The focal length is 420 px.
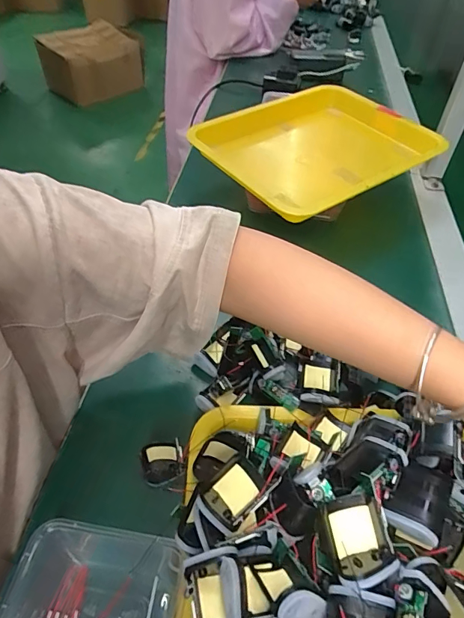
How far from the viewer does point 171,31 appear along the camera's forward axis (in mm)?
1110

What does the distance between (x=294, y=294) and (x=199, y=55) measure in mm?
1035

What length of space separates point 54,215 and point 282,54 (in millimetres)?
1078

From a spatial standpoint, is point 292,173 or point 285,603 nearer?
point 285,603

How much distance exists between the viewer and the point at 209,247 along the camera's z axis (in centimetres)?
27.3

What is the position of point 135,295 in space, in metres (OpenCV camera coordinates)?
(-0.063, -0.009, 0.270)

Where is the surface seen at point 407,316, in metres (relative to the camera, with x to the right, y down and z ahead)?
(0.108, 0.005, 0.257)

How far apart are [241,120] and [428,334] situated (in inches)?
19.60

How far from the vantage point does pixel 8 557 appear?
12.79 inches

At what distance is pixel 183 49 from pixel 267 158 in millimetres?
691

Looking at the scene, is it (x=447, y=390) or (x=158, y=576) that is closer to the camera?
(x=447, y=390)

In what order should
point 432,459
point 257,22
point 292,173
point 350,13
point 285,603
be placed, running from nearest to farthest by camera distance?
point 285,603
point 432,459
point 292,173
point 257,22
point 350,13

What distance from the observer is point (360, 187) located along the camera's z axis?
54.7 cm

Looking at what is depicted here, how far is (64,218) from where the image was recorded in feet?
0.785

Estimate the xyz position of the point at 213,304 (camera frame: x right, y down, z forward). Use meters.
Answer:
(-0.013, -0.003, 0.287)

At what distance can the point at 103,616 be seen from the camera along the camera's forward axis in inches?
11.85

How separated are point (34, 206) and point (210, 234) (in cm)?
10.5

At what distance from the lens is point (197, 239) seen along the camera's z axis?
0.266 m

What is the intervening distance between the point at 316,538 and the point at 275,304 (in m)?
0.153

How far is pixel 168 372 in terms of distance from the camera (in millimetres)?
443

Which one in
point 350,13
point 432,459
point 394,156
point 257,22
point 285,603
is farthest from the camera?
point 350,13

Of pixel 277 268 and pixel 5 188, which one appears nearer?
pixel 5 188

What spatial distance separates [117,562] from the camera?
1.044 ft
